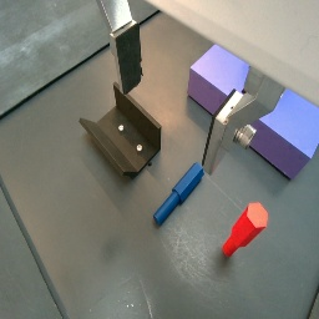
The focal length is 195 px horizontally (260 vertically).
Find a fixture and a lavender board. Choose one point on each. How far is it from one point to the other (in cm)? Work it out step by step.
Fixture: at (125, 135), depth ~ 36.5 cm
Lavender board: at (214, 75), depth ~ 36.6 cm
Offset across the image ~ 18.9 cm
Depth offset = 36.6 - 36.5 = 0.1 cm
Total distance = sqrt(offset across the image**2 + depth offset**2) = sqrt(18.9**2 + 0.1**2) = 18.9 cm
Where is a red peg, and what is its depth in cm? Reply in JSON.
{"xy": [244, 231], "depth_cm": 21.2}
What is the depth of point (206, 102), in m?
0.39
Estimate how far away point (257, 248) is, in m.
0.28
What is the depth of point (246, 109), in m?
0.10
